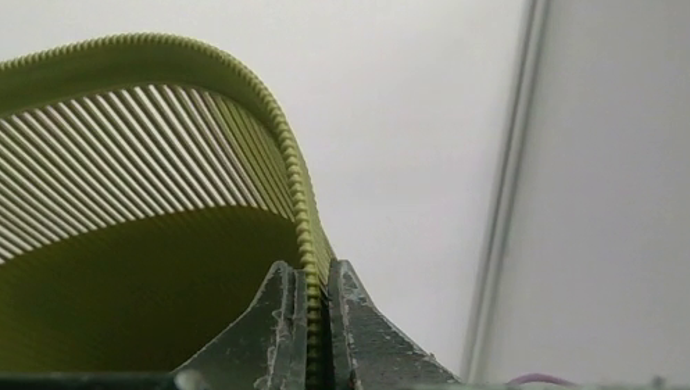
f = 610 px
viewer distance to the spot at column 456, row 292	41.3 inches
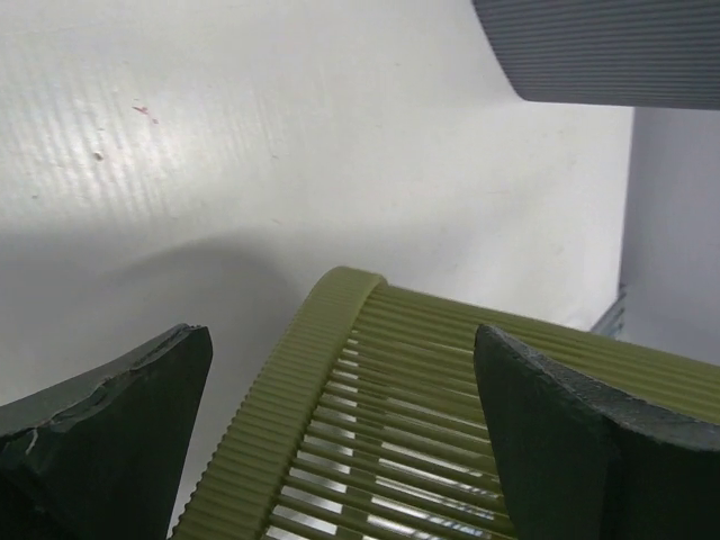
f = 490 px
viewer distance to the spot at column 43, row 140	7.4 inches
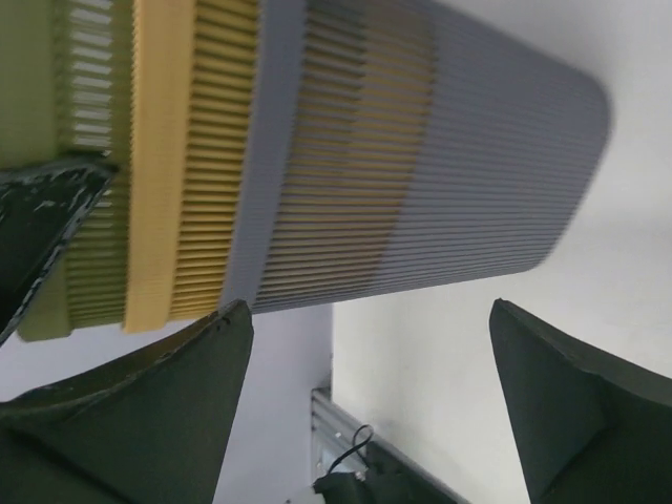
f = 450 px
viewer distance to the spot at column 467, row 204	11.6 inches
